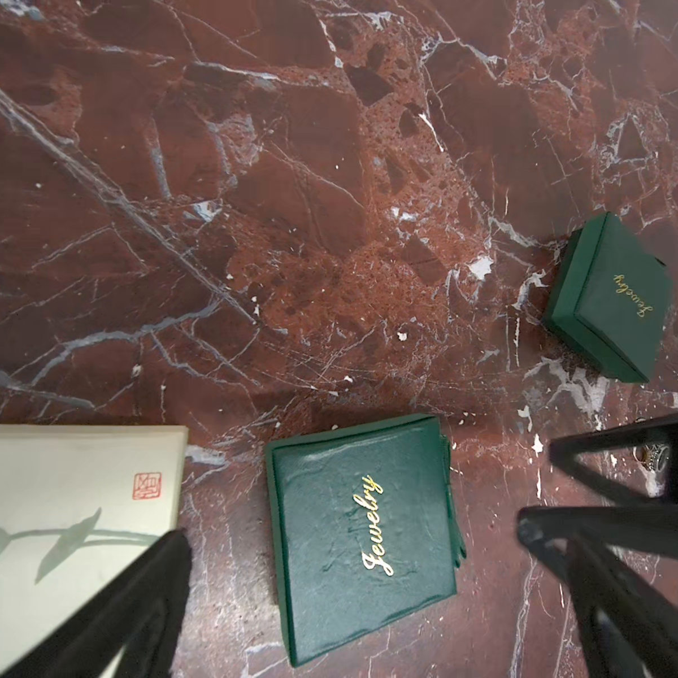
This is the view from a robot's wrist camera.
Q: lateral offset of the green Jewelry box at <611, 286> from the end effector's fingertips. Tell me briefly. From here, 0.159 meters to the right.
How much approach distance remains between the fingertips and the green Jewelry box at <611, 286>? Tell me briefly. About 0.186 meters, forward only.
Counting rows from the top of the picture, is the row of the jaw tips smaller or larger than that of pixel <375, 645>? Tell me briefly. The row number is smaller for the jaw tips.
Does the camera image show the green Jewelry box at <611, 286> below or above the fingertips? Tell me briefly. The green Jewelry box at <611, 286> appears above the fingertips in the camera image.
